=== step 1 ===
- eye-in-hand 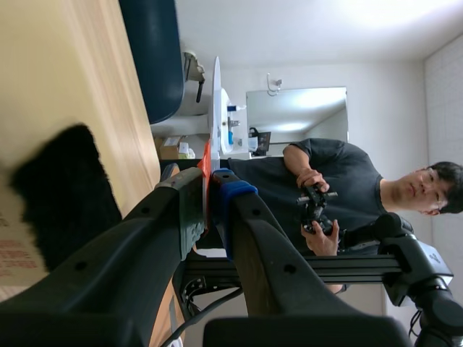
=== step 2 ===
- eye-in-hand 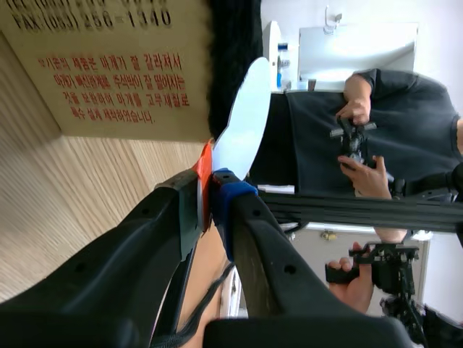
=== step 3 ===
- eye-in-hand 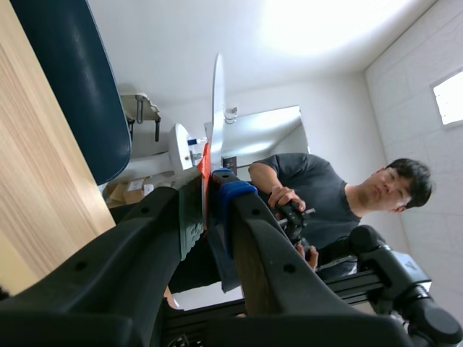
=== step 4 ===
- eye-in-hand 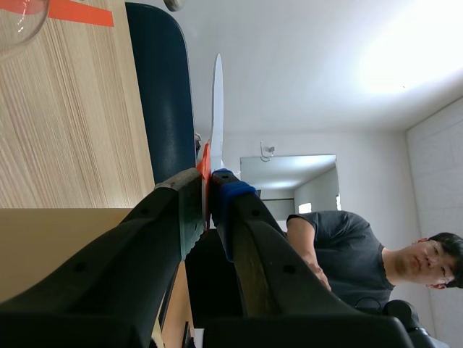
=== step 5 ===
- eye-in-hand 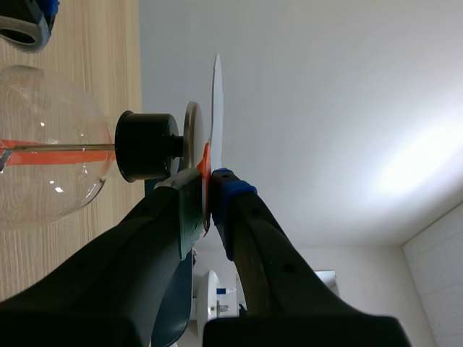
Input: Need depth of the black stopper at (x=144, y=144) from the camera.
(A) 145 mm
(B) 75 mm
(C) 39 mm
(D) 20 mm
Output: A
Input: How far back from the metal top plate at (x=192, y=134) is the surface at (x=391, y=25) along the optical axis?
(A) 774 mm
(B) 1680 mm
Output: A
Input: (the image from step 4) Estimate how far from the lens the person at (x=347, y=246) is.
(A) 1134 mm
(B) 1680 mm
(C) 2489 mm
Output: A
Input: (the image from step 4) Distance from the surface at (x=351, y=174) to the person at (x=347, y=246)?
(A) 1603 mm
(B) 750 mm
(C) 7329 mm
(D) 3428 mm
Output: A
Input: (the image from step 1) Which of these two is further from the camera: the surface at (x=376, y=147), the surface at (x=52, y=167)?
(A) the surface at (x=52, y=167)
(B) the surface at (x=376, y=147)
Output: B
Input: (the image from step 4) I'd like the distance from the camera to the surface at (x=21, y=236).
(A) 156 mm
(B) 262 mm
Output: A
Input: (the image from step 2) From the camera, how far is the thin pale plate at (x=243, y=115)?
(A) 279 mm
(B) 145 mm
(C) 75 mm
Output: B
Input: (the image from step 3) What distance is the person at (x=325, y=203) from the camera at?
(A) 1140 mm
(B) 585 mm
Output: A
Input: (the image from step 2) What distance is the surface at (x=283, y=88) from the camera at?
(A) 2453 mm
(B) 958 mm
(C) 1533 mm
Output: A
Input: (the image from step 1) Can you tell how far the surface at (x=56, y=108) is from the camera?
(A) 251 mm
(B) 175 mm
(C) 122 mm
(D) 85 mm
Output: B
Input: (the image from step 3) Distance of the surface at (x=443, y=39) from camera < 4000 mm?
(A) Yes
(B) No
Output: A
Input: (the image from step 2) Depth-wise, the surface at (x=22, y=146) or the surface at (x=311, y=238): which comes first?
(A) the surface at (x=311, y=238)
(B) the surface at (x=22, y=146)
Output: B
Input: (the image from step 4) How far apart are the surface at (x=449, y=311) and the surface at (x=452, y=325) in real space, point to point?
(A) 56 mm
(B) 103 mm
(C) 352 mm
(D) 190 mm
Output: B
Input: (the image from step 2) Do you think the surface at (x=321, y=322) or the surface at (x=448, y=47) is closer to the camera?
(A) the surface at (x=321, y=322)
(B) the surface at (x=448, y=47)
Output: A
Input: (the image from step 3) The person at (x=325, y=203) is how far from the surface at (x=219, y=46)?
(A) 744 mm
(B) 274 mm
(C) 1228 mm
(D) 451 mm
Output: C
